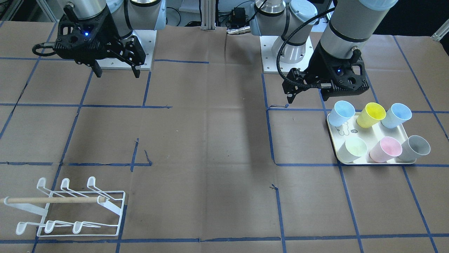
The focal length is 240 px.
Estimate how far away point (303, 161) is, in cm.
87.7
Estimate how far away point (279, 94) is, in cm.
102.9
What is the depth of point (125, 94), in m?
0.986
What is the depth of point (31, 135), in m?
0.876
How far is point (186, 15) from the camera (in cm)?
229.0
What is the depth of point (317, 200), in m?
0.811
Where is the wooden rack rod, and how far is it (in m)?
(98, 199), 0.606 m
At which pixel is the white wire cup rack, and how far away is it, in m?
(100, 219), 0.748 m
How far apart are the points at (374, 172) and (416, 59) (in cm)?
68.5
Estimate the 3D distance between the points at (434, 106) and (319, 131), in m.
0.537
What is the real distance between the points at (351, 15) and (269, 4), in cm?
56.9
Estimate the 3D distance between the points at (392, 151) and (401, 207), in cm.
18.7
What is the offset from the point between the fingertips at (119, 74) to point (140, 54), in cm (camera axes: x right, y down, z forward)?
7.4, -2.8, -6.3
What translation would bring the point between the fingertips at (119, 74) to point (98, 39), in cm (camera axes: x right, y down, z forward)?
1.6, -3.8, -12.8
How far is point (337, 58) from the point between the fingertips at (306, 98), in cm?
17.0
